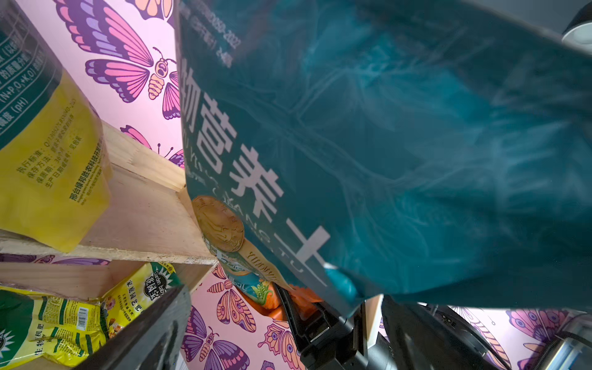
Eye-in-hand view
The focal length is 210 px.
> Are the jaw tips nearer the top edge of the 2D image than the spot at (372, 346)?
Yes
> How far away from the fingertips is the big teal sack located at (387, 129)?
Roughly 0.080 m
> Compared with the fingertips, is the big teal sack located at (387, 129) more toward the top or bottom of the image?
Top
